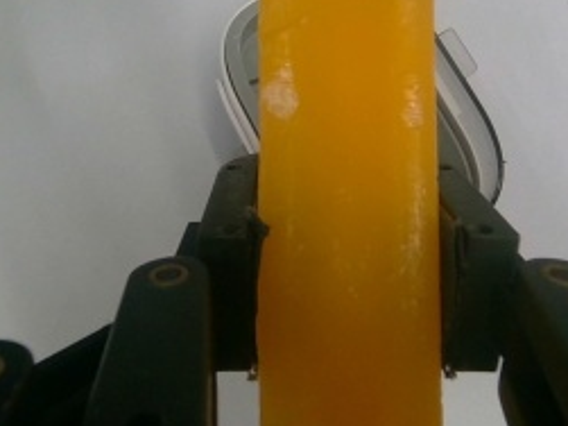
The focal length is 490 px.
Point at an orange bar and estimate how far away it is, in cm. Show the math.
Location: (349, 286)
Edges: (259, 181), (435, 181)
Size in pixels = 435 - 259 = 176 px
Real size ~ 3.0 cm
Depth = focal length * real size / size in pixels = 490 * 3.0 / 176 = 8.4 cm
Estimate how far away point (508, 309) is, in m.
0.074
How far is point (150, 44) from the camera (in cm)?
24.9
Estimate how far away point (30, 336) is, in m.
0.219
